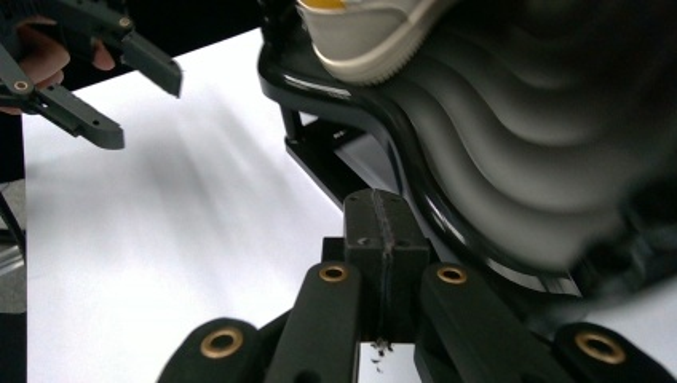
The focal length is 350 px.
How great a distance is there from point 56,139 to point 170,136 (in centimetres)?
13.6

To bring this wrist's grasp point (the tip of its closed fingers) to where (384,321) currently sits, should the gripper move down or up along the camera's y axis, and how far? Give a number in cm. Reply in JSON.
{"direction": "down", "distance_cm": 2.3}

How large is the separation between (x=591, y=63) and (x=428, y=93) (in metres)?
0.074

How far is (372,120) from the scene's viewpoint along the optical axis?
190 mm

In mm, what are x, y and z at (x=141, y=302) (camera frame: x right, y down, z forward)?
(-141, 80, 248)

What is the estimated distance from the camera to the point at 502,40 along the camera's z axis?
0.183 meters

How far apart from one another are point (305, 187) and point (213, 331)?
0.250m

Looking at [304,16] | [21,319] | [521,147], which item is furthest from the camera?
[21,319]

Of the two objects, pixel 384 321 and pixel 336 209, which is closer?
pixel 384 321

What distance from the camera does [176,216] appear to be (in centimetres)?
29.9

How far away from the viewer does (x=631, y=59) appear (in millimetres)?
151

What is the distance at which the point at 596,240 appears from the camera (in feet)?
0.392

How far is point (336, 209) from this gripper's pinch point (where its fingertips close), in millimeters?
173

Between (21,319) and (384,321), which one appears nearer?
(384,321)

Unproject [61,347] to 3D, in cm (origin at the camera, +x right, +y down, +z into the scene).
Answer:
(-18.6, 10.5, 23.2)

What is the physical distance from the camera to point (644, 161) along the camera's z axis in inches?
5.25

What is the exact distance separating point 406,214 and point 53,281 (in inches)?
11.90

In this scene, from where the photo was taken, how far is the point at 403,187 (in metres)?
0.167

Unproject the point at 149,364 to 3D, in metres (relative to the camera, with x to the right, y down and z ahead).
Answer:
(-0.120, 0.110, 0.219)

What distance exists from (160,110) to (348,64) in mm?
304

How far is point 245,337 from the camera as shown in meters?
0.055

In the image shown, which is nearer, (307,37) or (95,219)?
(307,37)

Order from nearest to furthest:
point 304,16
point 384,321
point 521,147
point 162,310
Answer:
1. point 384,321
2. point 521,147
3. point 304,16
4. point 162,310

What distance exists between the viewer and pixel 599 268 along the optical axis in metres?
0.111

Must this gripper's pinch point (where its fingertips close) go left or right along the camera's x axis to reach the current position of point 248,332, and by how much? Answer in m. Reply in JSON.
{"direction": "left", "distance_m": 0.023}

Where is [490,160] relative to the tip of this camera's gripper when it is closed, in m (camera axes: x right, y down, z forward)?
(0.062, -0.021, 0.048)

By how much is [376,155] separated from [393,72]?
0.127m
